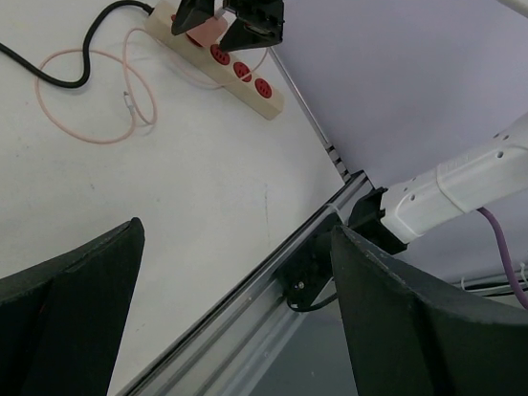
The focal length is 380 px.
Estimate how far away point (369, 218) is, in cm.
46.9
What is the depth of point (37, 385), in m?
0.077
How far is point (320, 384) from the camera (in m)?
0.488
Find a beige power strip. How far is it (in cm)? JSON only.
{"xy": [217, 64], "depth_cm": 55.9}
